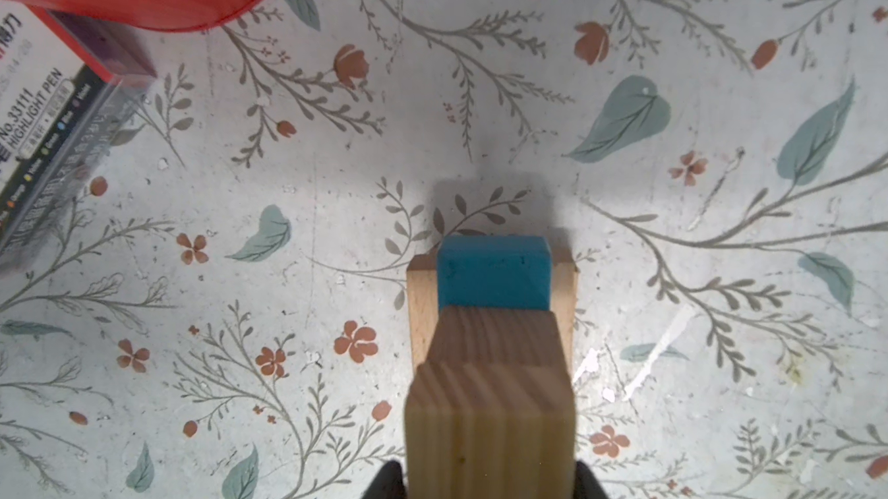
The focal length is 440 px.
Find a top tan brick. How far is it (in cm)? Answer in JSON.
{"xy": [489, 442], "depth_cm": 7.6}
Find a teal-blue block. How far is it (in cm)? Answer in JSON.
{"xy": [492, 271], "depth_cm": 11.3}
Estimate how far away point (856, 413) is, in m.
0.164
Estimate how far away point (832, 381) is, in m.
0.162
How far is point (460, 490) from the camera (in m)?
0.077
